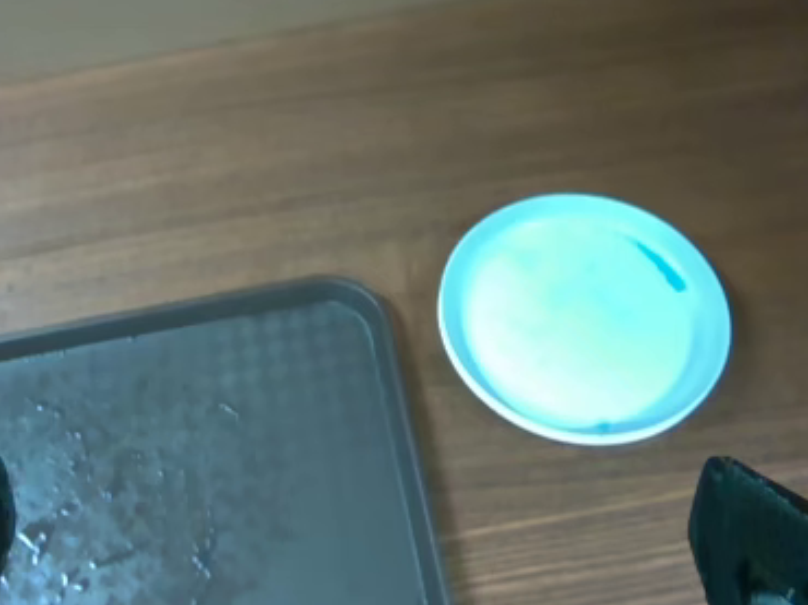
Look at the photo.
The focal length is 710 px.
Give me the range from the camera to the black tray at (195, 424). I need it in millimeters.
Roughly 474 millimetres

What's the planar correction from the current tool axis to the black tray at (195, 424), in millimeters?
Left 107 millimetres and down 245 millimetres

